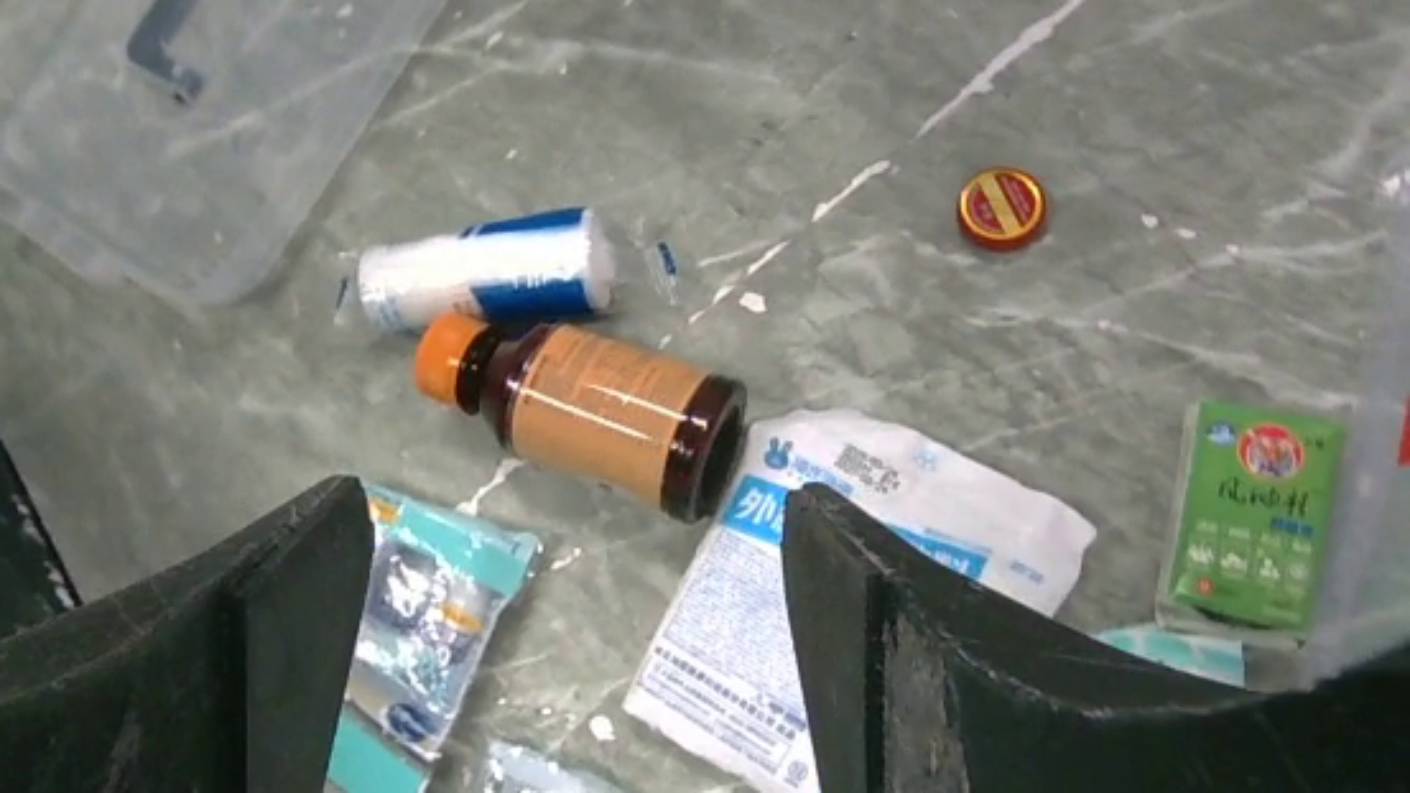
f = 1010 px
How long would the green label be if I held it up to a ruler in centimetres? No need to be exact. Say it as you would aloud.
Six centimetres.
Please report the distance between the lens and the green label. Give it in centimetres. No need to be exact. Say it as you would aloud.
Twenty-six centimetres.
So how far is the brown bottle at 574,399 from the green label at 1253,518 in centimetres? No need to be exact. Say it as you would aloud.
Eighteen centimetres.
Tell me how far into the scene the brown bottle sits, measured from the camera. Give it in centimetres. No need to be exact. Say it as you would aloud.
Twenty-nine centimetres.
